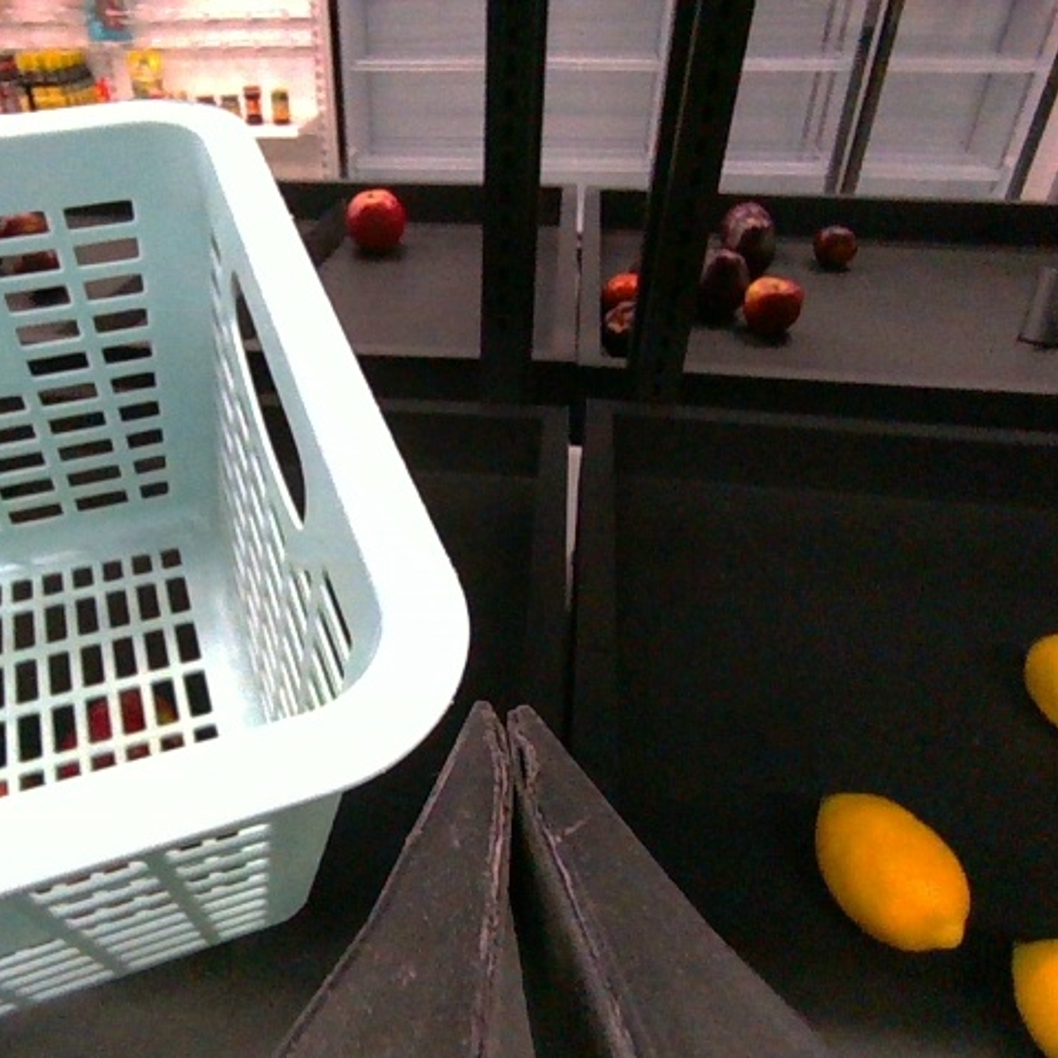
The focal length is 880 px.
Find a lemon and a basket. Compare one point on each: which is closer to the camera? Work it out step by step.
Lemon: pixel (893, 871), depth ≈ 45.7 cm
Basket: pixel (69, 662), depth ≈ 38.6 cm
Compare the depths: 38.6 < 45.7
Answer: basket
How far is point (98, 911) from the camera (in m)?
0.224
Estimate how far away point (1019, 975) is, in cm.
42.5
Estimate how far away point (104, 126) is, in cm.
31.6
